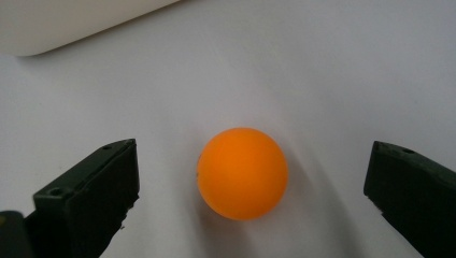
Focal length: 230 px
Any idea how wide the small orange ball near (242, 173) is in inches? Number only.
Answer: 1.5
